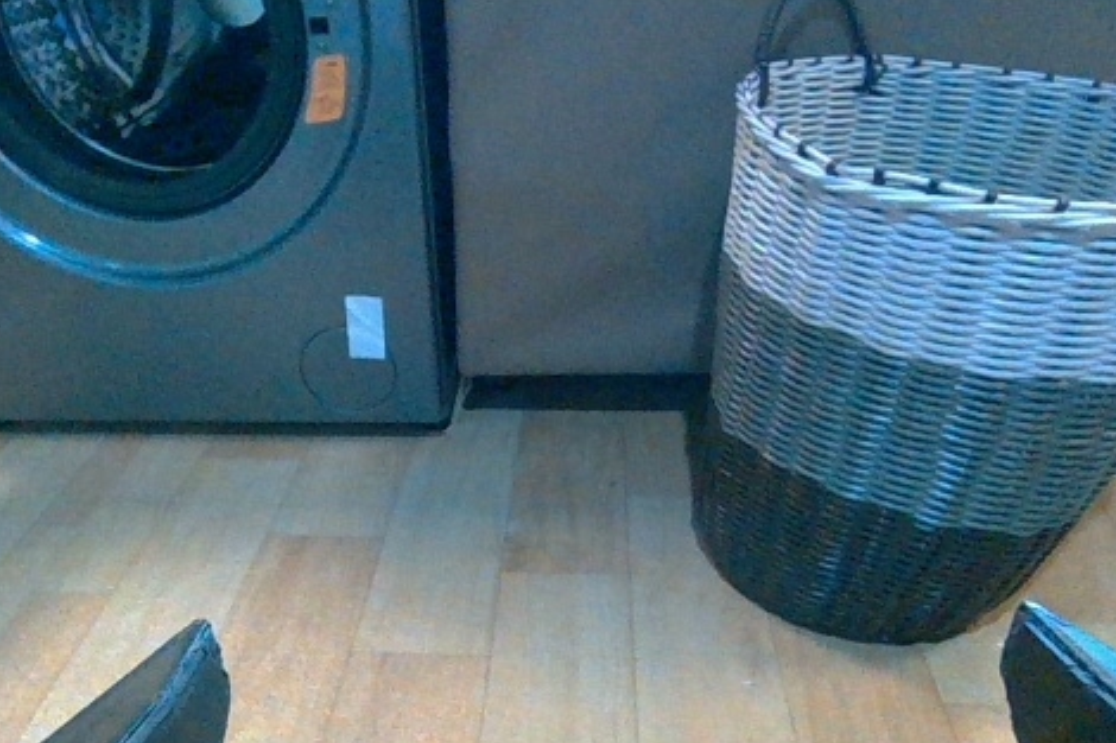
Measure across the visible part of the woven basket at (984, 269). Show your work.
Real size: about 54.0 cm
Opposite edges: (848, 636), (1046, 74)
Size in pixels = sqrt((1046 - 848)^2 + (636 - 74)^2) = 596 px
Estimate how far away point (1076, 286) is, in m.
0.636
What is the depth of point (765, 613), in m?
0.877
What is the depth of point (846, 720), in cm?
77.5
